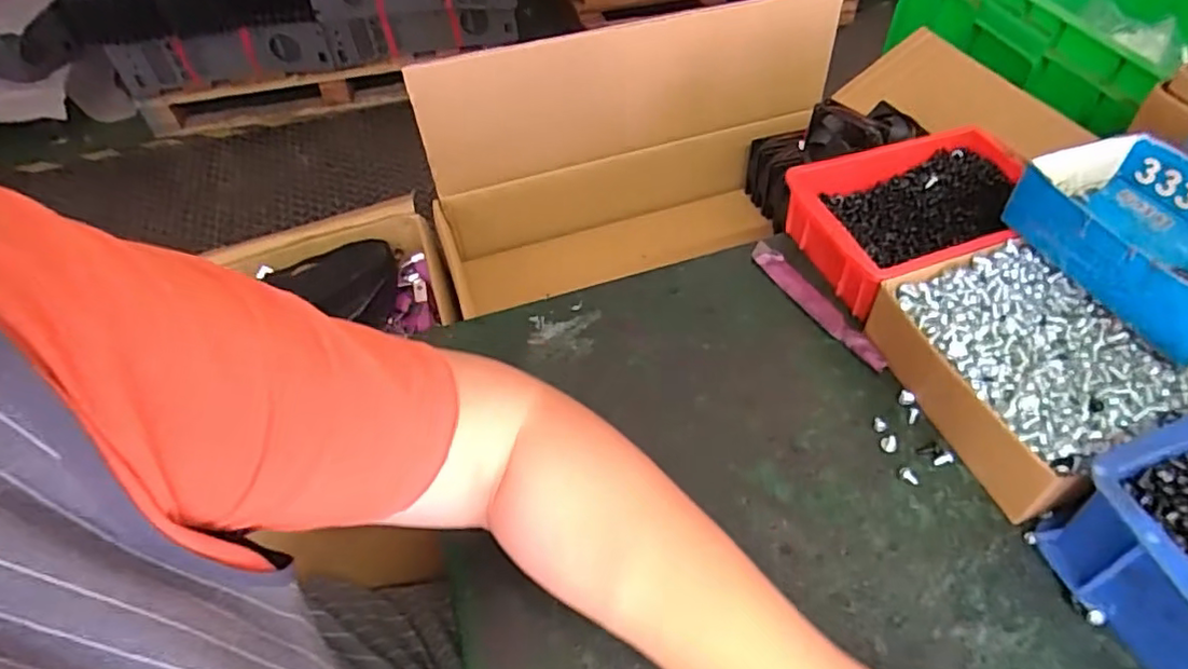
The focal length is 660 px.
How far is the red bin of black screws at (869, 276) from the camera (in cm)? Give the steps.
Endpoints: (806, 257), (1000, 144)
Actual span ≈ 18.3 cm
Span in pixels = sqrt((1000 - 806)^2 + (257 - 144)^2) = 225 px
Depth = focal length * actual span / span in pixels = 660 * 18.3 / 225 = 53.7 cm
